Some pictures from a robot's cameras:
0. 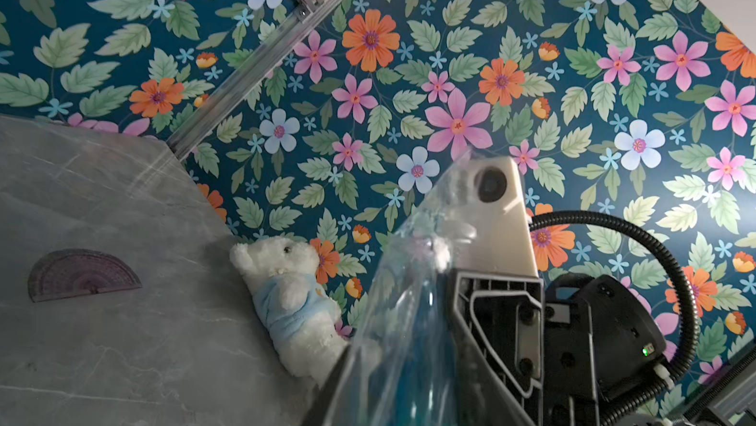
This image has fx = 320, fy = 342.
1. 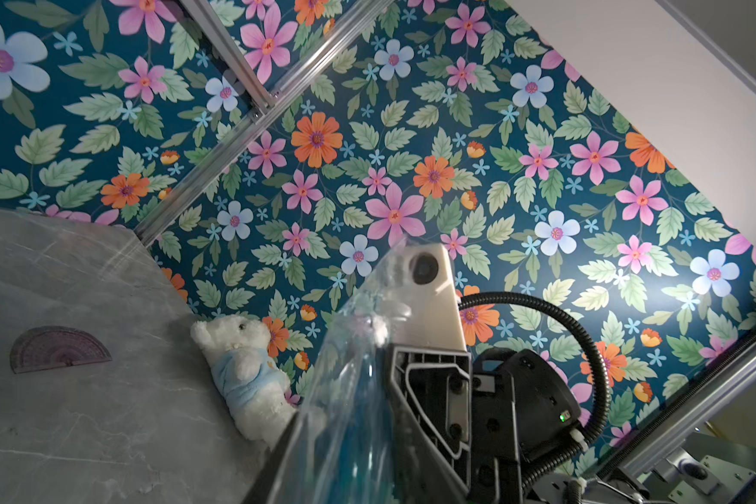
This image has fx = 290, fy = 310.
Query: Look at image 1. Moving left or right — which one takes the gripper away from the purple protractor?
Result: right
